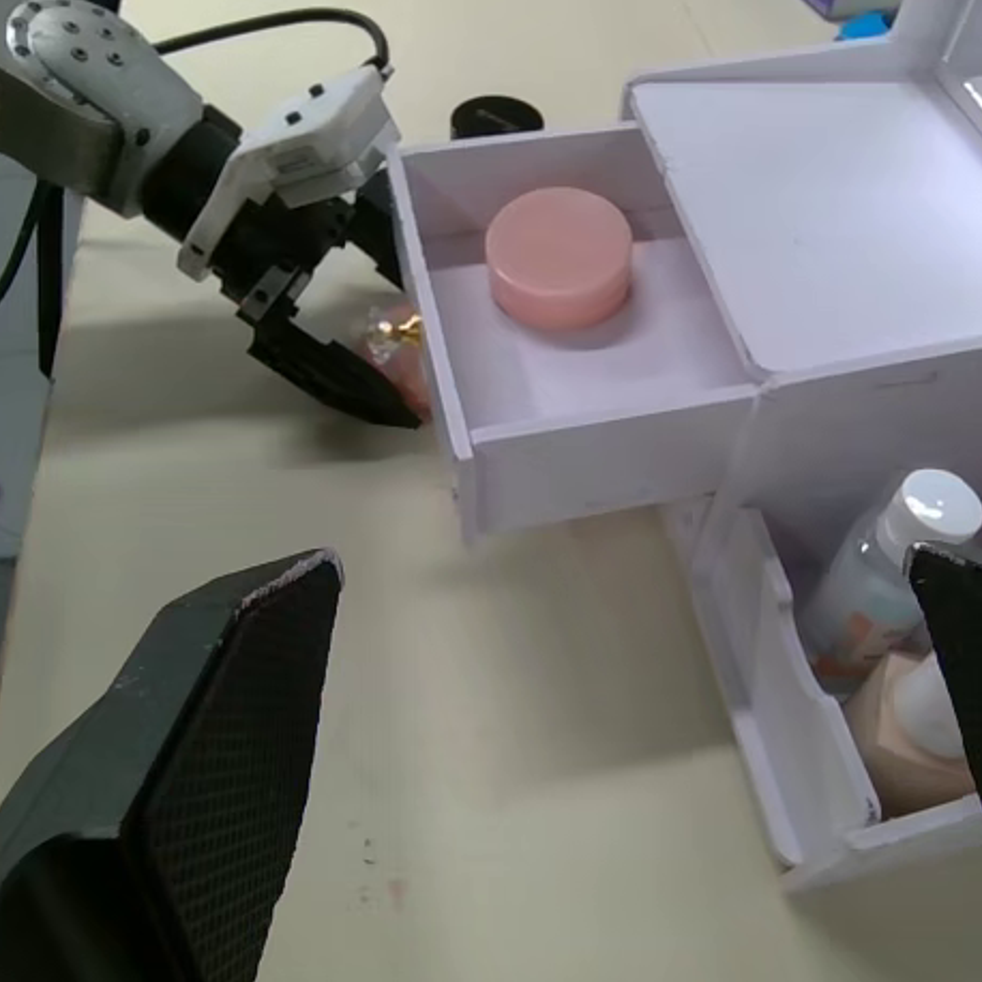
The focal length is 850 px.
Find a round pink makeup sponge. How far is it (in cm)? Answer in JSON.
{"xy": [558, 247], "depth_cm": 29.7}
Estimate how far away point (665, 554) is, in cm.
33.8
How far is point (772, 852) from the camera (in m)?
0.28
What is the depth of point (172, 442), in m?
0.36
